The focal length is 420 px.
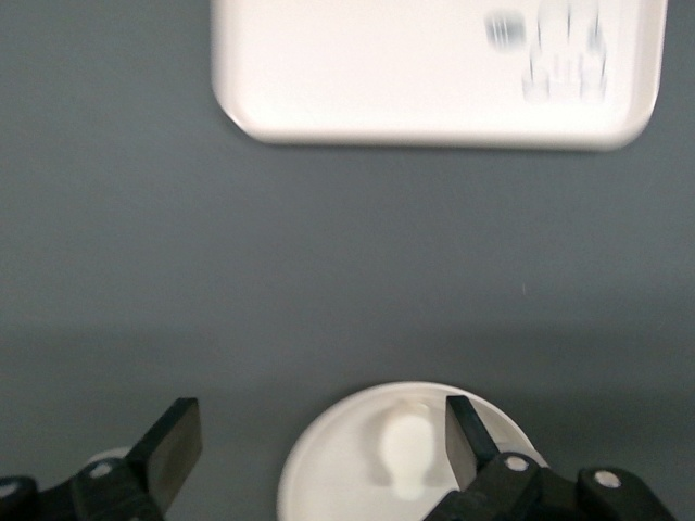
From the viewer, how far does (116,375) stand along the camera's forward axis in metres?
0.331

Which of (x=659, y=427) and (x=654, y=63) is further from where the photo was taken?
(x=659, y=427)

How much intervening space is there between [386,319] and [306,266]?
0.073 meters

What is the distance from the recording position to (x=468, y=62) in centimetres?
29.9

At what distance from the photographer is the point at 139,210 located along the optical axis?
31.9 cm

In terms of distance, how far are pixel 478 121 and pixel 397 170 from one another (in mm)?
67

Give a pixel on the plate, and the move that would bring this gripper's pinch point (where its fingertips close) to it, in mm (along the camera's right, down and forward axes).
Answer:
(358, 461), offset (17, 90, 159)

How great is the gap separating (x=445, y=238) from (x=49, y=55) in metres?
0.324

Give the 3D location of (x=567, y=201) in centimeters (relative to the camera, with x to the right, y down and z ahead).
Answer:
(16.0, -4.7, 31.0)

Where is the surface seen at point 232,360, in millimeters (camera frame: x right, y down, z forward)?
(-92, 75, 327)

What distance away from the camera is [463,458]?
12.7 centimetres

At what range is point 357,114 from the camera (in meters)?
0.305

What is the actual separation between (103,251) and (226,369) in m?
0.131

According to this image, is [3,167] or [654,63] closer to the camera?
[654,63]

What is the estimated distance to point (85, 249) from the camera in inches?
12.69

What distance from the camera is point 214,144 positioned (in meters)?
0.313

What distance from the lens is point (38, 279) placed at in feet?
1.068
